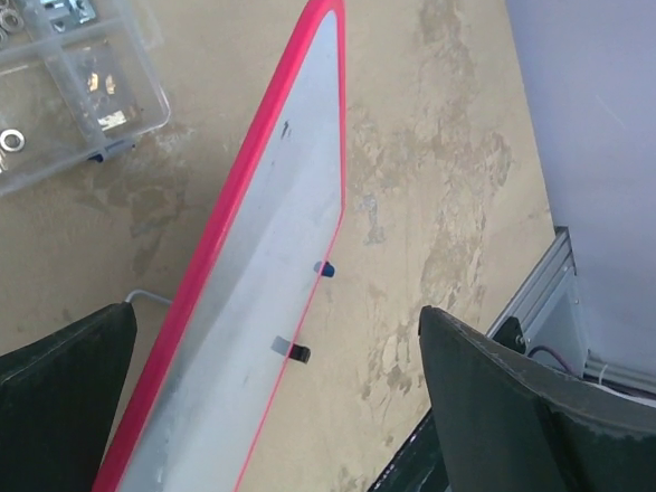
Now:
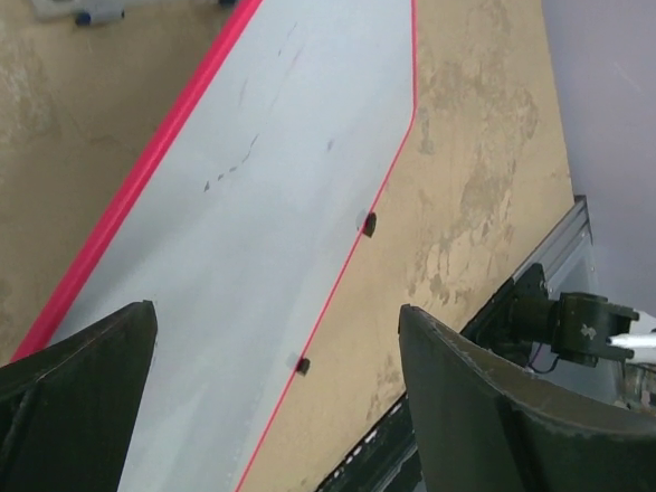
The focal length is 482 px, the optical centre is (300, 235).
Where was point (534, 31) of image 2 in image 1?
[504, 63]
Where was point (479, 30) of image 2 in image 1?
[436, 83]
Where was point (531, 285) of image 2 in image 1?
[506, 342]
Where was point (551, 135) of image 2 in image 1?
[527, 174]
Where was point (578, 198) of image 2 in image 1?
[560, 230]
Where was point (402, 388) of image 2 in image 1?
out of view
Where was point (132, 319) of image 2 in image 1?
on the gripper
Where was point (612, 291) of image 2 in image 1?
[598, 321]
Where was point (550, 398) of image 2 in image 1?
on the gripper
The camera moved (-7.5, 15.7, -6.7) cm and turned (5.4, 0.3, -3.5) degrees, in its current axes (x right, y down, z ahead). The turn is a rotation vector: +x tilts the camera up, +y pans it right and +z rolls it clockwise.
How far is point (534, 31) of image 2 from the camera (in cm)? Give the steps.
Match in image 1: (504, 63)
Lens distortion: small
Without the rotation = (504, 63) rotated by (-5.4, -0.3, 3.5) degrees = (504, 125)
Parallax in y = 125 − 31 = 94 px
Pixels from centre = 125 − 235 = -110 px
Depth = (focal length × move down − pixels from centre × move ahead) ÷ parallax = (482 × 15.7 − (-110) × (-6.7)) ÷ 94 = (7567.4 − 737) ÷ 94 = 6830.4 ÷ 94 = 72.7 cm
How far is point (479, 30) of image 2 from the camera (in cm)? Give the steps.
Match in image 1: (436, 83)
Lens distortion: small
Without the rotation = (436, 83) rotated by (-5.4, -0.3, 3.5) degrees = (438, 140)
Parallax in y = 140 − 30 = 110 px
Pixels from centre = 140 − 235 = -95 px
Depth = (focal length × move down − pixels from centre × move ahead) ÷ parallax = (482 × 15.7 − (-95) × (-6.7)) ÷ 110 = (7567.4 − 636.5) ÷ 110 = 6930.9 ÷ 110 = 63.0 cm
